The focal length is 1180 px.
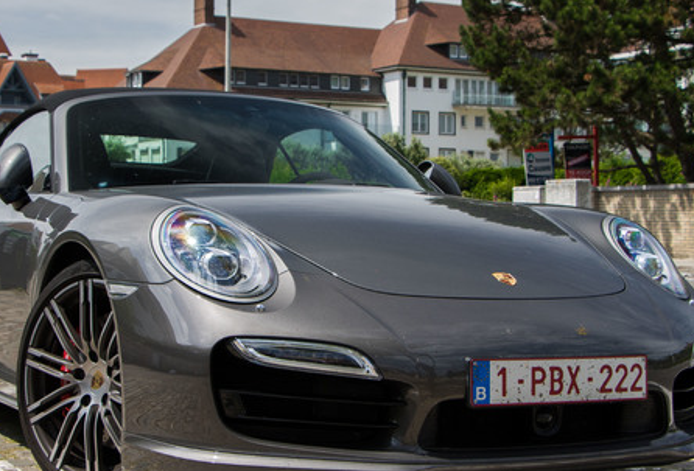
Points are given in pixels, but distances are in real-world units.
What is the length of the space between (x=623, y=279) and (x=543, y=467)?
0.84 meters

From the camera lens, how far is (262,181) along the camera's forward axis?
14.2 ft

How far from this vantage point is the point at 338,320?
3.08 meters

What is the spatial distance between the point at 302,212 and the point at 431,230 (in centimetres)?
41

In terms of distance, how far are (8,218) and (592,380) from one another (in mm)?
2300

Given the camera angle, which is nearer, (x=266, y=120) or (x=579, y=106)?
(x=266, y=120)

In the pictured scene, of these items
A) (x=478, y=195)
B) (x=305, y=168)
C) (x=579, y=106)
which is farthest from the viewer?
(x=478, y=195)

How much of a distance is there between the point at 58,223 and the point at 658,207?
22025 millimetres

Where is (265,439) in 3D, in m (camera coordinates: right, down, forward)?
(-0.21, 0.53, 3.05)

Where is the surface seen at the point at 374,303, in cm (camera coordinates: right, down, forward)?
(7, 18, 317)

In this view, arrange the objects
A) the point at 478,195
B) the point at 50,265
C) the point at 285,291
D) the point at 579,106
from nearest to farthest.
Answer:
1. the point at 285,291
2. the point at 50,265
3. the point at 579,106
4. the point at 478,195

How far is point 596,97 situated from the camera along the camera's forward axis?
2662cm

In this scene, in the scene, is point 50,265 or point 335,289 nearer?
point 335,289

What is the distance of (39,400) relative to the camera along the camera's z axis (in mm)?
3724

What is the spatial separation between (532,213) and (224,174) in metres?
1.13

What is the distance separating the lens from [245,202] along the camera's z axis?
377 centimetres

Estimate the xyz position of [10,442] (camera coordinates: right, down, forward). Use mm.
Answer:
(-1310, 805, 4537)

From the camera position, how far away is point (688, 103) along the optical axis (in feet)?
86.8

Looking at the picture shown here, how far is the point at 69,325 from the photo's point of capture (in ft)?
11.9

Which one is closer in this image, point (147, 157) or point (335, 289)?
point (335, 289)

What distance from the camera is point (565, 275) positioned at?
361cm

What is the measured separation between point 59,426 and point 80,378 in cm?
21

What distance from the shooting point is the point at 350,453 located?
3.03 meters
